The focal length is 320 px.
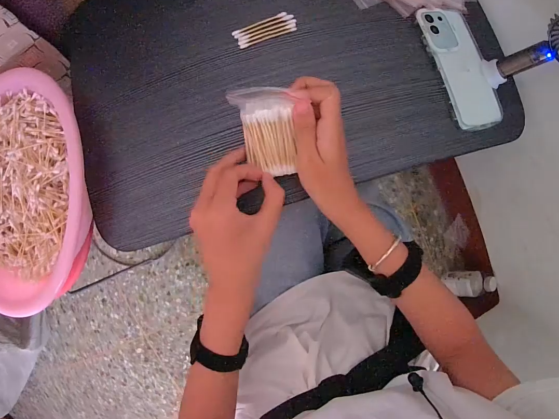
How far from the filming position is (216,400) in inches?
11.46

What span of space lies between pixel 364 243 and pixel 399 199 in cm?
57.1

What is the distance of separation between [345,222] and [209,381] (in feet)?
0.710

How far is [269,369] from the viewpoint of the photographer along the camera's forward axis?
35.8 cm

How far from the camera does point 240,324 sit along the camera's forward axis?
292mm

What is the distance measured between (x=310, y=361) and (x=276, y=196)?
202mm

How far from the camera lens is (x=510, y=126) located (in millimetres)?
325

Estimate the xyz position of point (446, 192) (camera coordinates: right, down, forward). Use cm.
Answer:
(44.5, -4.7, 76.6)

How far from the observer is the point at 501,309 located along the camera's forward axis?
2.041 ft

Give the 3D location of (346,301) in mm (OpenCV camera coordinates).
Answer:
(93, 127, 422)

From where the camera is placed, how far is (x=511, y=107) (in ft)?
1.064

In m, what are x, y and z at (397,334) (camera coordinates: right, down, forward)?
(0.150, 0.159, 0.364)

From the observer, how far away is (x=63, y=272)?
0.996 feet

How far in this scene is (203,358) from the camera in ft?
0.959

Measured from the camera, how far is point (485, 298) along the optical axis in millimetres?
668

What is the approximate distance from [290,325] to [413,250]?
6.89 inches

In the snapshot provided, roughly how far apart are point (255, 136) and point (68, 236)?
0.761ft
